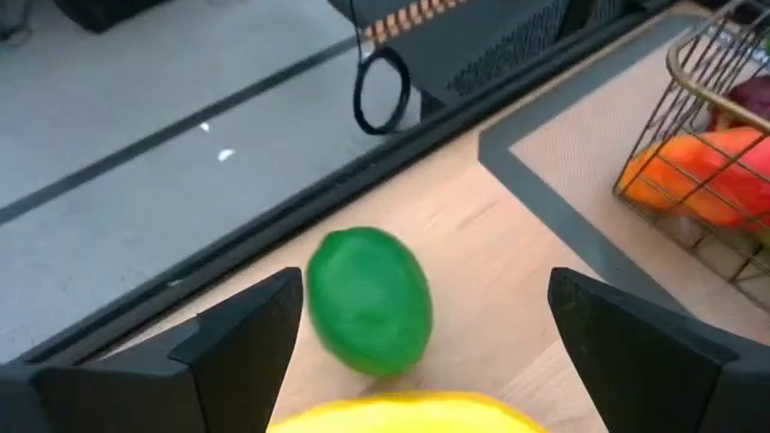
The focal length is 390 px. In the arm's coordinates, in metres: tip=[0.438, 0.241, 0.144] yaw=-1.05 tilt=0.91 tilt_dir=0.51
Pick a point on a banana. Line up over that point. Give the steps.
Banana: pixel (409, 415)
Spot straight below the gripper: (407, 367)
Offset right in the picture ≈ 0.000 m
Offset up in the picture ≈ -0.022 m
Picture right, in the arm's axes = (cos(yaw), sin(yaw)) = (cos(-1.05), sin(-1.05)) = (0.498, -0.867)
Picture up, in the arm's axes = (-sin(yaw), cos(yaw)) = (0.867, 0.498)
Move = offset right × picture right + offset up × picture up = 0.000 × (0.498, -0.867) + (-0.022) × (0.867, 0.498) = (-0.019, -0.011) m
New position = tip + move = (0.438, 0.241) + (-0.019, -0.011) = (0.419, 0.230) m
Length of the move = √((-0.019)² + (-0.011)²) = 0.022 m
Already lined up (within 0.02 m)? 0.022 ≥ 0.02, so no
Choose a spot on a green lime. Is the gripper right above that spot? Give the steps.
Green lime: pixel (371, 301)
Spot straight below the gripper: (407, 367)
Offset right in the picture ≈ -0.018 m
Offset up in the picture ≈ 0.027 m
Picture right, in the arm's axes = (cos(yaw), sin(yaw)) = (cos(-1.05), sin(-1.05)) = (0.498, -0.867)
Picture up, in the arm's axes = (-sin(yaw), cos(yaw)) = (0.867, 0.498)
Move = offset right × picture right + offset up × picture up = -0.018 × (0.498, -0.867) + 0.027 × (0.867, 0.498) = (0.014, 0.029) m
New position = tip + move = (0.438, 0.241) + (0.014, 0.029) = (0.452, 0.270) m
Length of the move = √(0.014² + 0.029²) = 0.032 m
Lined up (within 0.02 m)? 0.032 ≥ 0.02, so no
